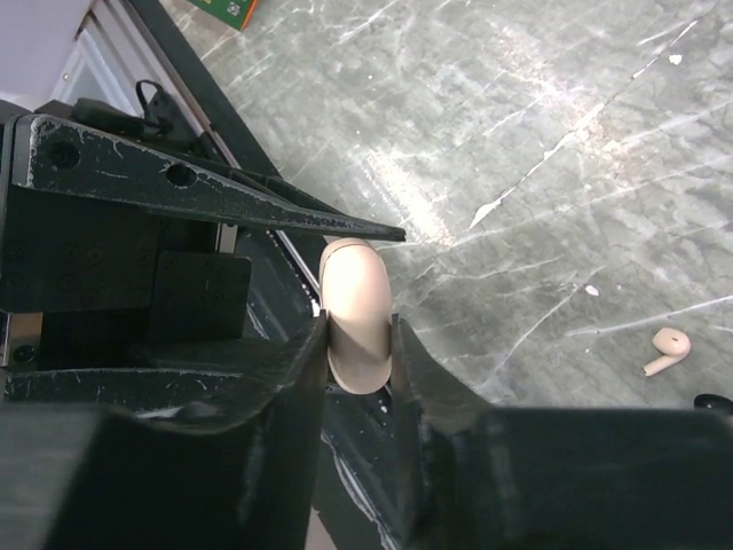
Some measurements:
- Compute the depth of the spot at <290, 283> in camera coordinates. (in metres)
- 0.406 m
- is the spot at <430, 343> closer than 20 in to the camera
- yes
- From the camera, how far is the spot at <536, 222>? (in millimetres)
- 299 mm
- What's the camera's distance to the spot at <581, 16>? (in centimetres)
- 28.4 cm
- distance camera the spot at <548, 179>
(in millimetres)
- 295 mm
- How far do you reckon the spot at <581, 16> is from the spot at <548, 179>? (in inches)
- 4.1 in
